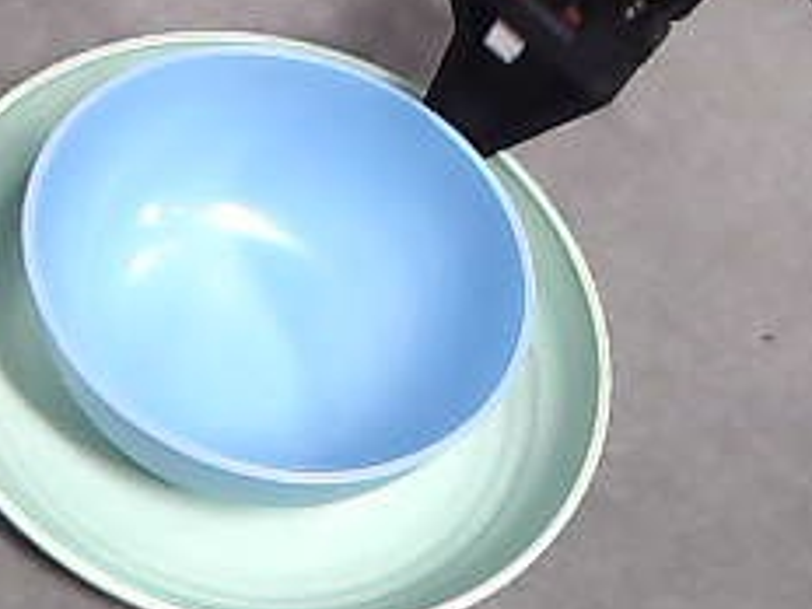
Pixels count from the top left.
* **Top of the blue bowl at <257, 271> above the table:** 5.3 cm.
